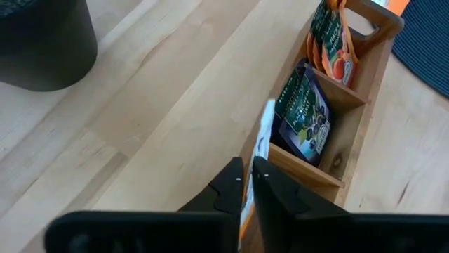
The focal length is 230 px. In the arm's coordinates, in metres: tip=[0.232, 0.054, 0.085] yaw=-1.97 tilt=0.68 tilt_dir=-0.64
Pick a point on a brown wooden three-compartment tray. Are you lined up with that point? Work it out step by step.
Brown wooden three-compartment tray: at (327, 178)
Spot straight below the gripper: (217, 183)
Offset right in the image: about 0.075 m
Offset up in the image: about 0.000 m
Image right, in the arm's axes = (cos(yaw), sin(yaw)) = (cos(-1.97), sin(-1.97)) = (-0.389, -0.921)
Image up, in the arm's axes = (-sin(yaw), cos(yaw)) = (0.921, -0.389)
Move = offset right * image right + offset up * image up = 0.075 * (-0.389, -0.921) + 0.000 * (0.921, -0.389) = (-0.029, -0.069) m
New position = tip + move = (0.232, 0.054) + (-0.029, -0.069) = (0.203, -0.015) m
Distance to move = sqrt((-0.029)^2 + (-0.069)^2) = 0.075 m
Lined up (within 0.02 m)? 0.075 >= 0.02, so no
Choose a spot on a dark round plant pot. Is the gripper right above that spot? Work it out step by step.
Dark round plant pot: at (47, 38)
Spot straight below the gripper: (217, 183)
Offset right in the image: about -0.116 m
Offset up in the image: about 0.077 m
Image right, in the arm's axes = (cos(yaw), sin(yaw)) = (cos(-1.97), sin(-1.97)) = (-0.389, -0.921)
Image up, in the arm's axes = (-sin(yaw), cos(yaw)) = (0.921, -0.389)
Move = offset right * image right + offset up * image up = -0.116 * (-0.389, -0.921) + 0.077 * (0.921, -0.389) = (0.116, 0.077) m
New position = tip + move = (0.232, 0.054) + (0.116, 0.077) = (0.348, 0.131) m
Distance to move = sqrt(0.116^2 + 0.077^2) = 0.139 m
Lined up (within 0.02 m)? 0.139 >= 0.02, so no
